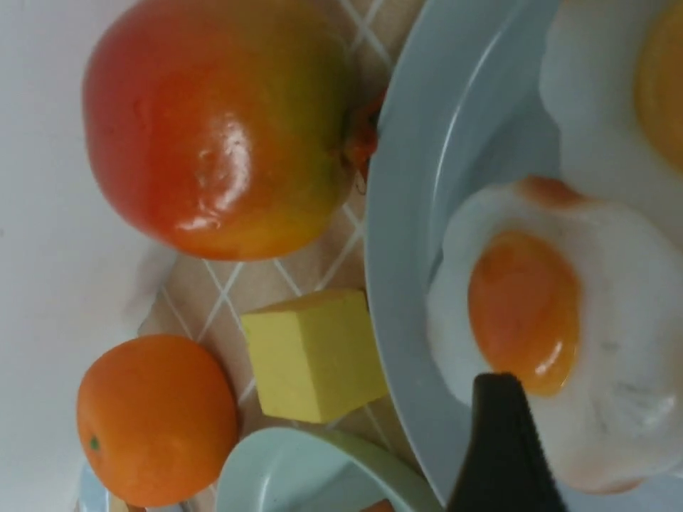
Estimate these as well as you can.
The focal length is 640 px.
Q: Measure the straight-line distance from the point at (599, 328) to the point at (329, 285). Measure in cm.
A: Around 11.8 centimetres
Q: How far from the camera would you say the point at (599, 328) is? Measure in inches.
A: Around 4.8 inches
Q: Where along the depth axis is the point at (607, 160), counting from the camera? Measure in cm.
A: Around 12.5 centimetres
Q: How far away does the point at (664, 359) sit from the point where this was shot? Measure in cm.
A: Around 11.3 centimetres
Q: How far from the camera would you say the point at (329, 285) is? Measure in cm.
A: Around 22.7 centimetres
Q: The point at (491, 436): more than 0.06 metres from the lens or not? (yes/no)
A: Yes
